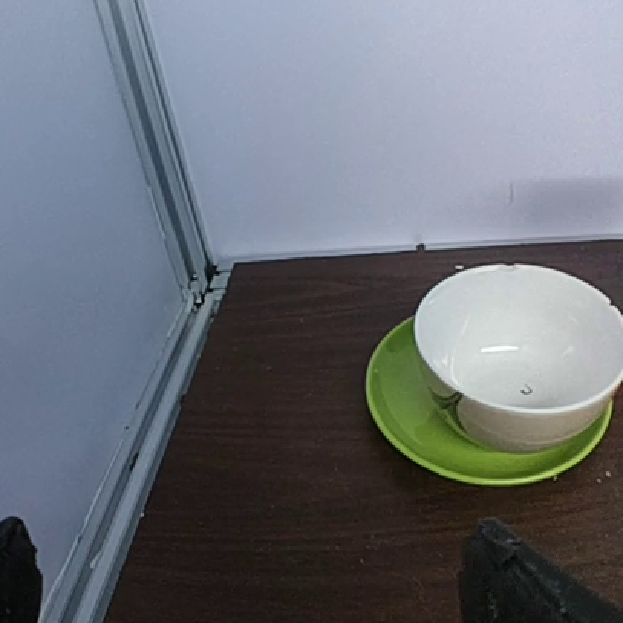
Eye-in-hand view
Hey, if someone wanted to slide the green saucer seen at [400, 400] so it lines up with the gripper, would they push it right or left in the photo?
Left.
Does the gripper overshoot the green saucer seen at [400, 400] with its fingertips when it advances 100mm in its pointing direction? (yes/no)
No.
